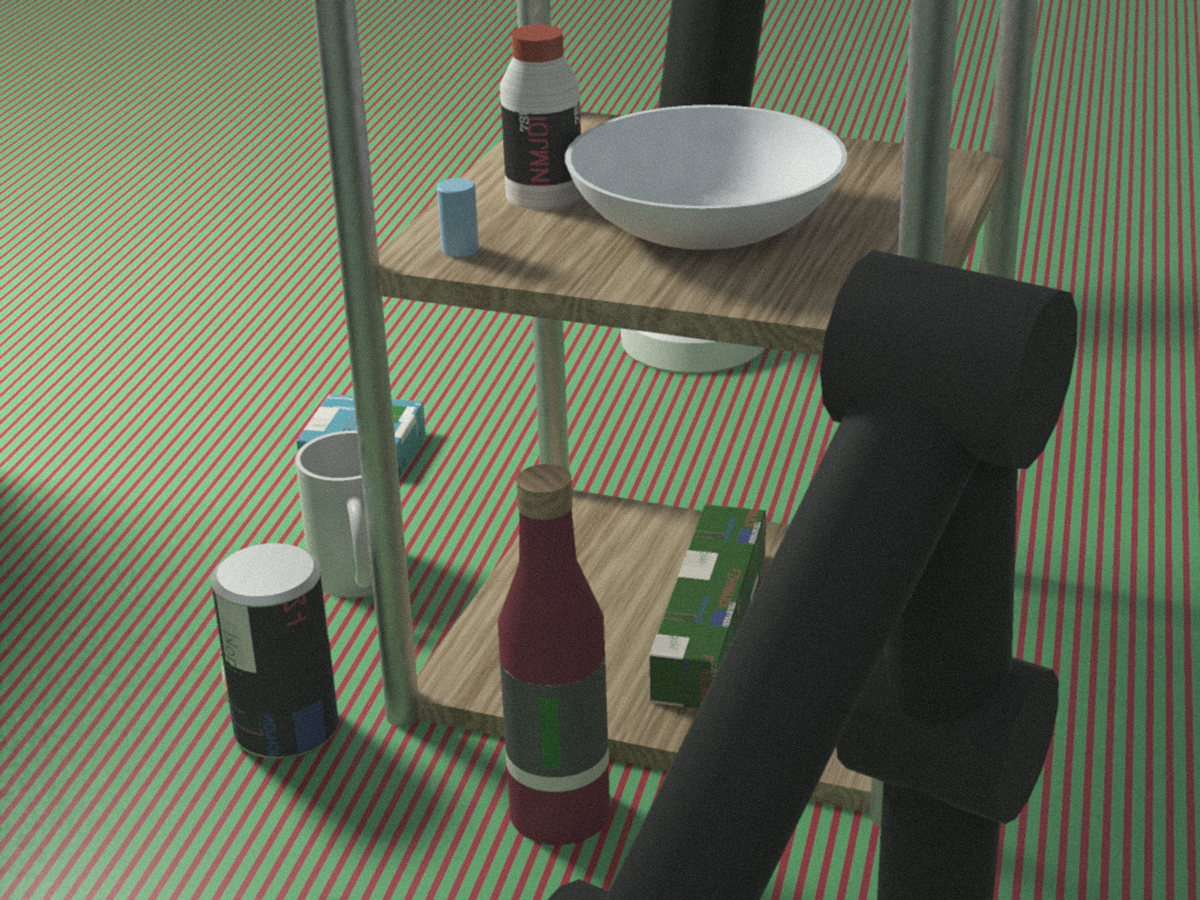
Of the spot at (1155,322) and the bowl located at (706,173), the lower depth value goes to the bowl located at (706,173).
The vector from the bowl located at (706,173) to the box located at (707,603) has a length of 0.277 metres.
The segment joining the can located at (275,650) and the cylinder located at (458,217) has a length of 0.287 metres.
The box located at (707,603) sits 1.268 metres from the camera.
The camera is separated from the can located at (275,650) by 1.181 metres.
